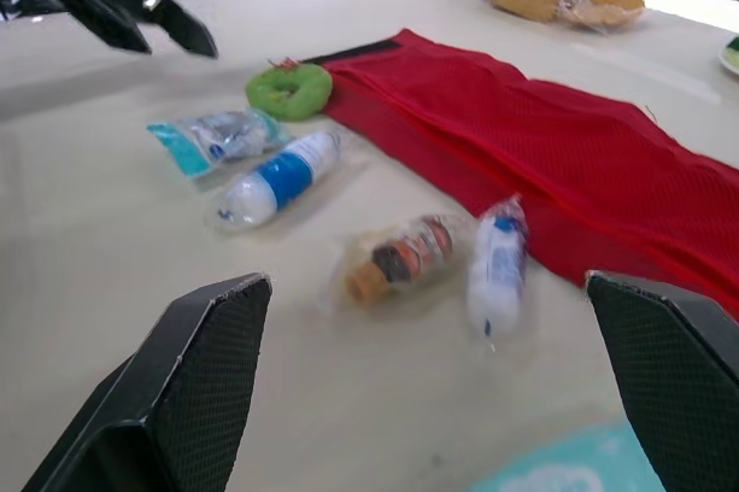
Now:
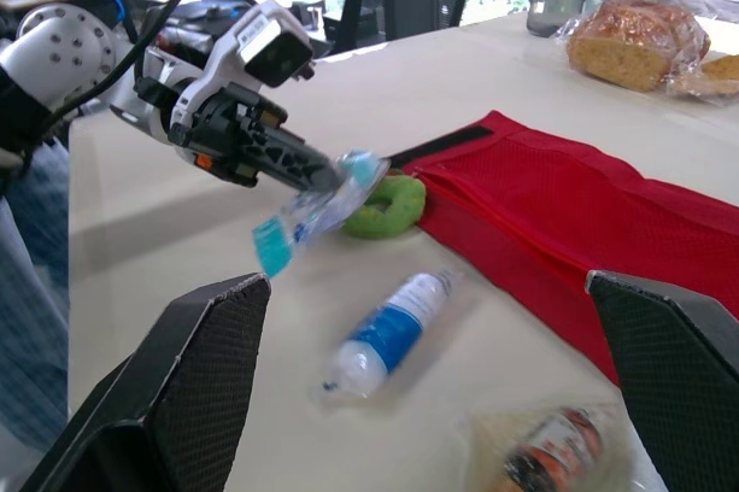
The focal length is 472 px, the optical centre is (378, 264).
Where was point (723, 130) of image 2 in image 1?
[604, 51]
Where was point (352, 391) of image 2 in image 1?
[243, 215]
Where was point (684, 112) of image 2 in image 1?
[574, 38]
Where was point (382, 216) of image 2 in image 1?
[288, 99]
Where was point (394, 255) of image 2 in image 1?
[299, 132]
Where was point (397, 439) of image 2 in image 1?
[282, 252]
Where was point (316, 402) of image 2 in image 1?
[213, 230]
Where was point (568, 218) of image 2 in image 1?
[455, 103]
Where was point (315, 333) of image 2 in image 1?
[218, 185]
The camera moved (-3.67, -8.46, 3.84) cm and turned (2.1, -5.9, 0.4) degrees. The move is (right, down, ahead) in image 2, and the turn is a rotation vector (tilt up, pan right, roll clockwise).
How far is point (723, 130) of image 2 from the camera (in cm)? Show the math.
Match in image 1: (604, 51)
Lens distortion: small
Corrected for the turn = (604, 51) rotated by (-2.1, 5.9, -0.4) degrees = (661, 58)
Disparity in y = 58 − 130 = -72 px
Pixels from centre = 58 − 264 = -206 px
Depth = (focal length × move down − pixels from centre × move ahead) / disparity = (472 × (-8.46) − (-206) × 3.84) / (-72) = (-3993.12 − (-791.04)) / (-72) = -3202.08 / (-72) = 44.5 cm
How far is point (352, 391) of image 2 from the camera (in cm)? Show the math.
Match in image 1: (243, 215)
Lens distortion: small
Corrected for the turn = (243, 215) rotated by (-2.1, 5.9, -0.4) degrees = (294, 234)
Disparity in y = 234 − 391 = -157 px
Pixels from centre = 234 − 264 = -30 px
Depth = (focal length × move down − pixels from centre × move ahead) / disparity = (472 × (-8.46) − (-30) × 3.84) / (-157) = (-3993.12 − (-115.2)) / (-157) = -3877.92 / (-157) = 24.7 cm
